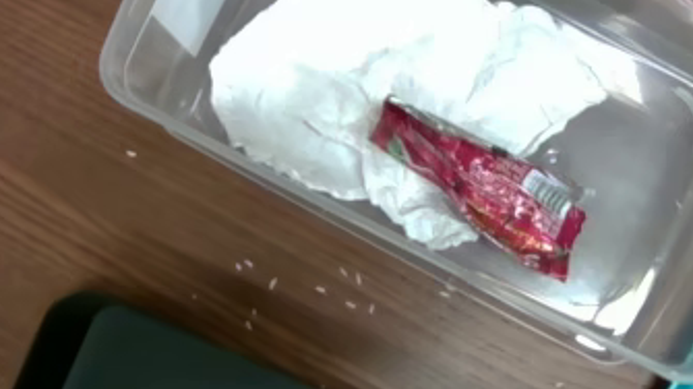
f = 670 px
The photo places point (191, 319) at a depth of 40.6 centimeters.
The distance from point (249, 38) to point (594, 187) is 22.1 centimeters.
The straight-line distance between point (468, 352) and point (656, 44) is 21.5 centimeters.
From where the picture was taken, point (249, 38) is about 40.1 centimeters away.
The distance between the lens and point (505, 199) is 37.5 centimeters.
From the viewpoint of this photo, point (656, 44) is 39.3 centimeters away.
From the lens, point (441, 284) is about 39.8 centimeters away.
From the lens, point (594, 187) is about 39.8 centimeters away.
